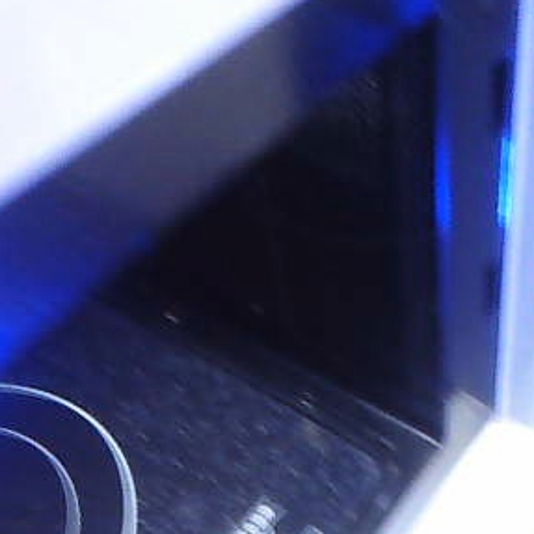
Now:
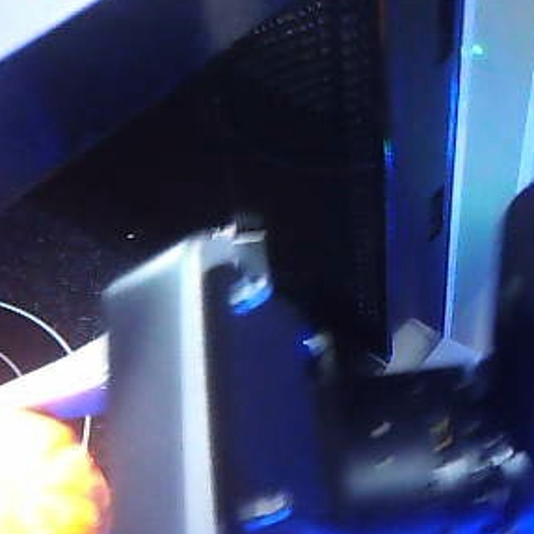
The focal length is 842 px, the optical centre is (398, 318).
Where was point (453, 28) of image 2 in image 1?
[503, 98]
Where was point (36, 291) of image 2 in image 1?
[79, 379]
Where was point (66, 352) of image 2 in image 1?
[108, 442]
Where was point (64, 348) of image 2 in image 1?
[106, 438]
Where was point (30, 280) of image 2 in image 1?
[72, 367]
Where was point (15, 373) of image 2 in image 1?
[57, 465]
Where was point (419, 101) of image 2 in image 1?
[471, 173]
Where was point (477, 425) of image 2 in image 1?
moved
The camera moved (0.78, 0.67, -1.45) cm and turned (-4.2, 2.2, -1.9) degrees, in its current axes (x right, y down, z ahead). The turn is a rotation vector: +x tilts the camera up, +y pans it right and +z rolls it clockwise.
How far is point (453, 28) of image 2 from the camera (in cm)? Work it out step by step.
Match in image 1: (503, 98)
Lens distortion: small
Without the rotation = (503, 98) rotated by (4.2, -2.2, 1.9) degrees = (481, 35)
Parallax in x = 481 - 453 = 28 px
Pixels from centre = 481 - 398 = 83 px
Depth = (focal length · move right - pixels from centre · move ahead) / parallax = (842 · 0.78 - 83 · (-1.45)) / 28 = (656.76 - (-120.35)) / 28 = 777.11 / 28 = 27.8 cm
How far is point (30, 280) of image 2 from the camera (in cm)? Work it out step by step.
Match in image 1: (72, 367)
Lens distortion: small
Without the rotation = (72, 367) rotated by (4.2, -2.2, 1.9) degrees = (34, 294)
Parallax in y = 294 - 280 = 14 px
Pixels from centre = 294 - 318 = -24 px
Depth = (focal length · move down - pixels from centre · move ahead) / parallax = (842 · 0.67 - (-24) · (-1.45)) / 14 = (564.14 - 34.8) / 14 = 529.34 / 14 = 37.8 cm
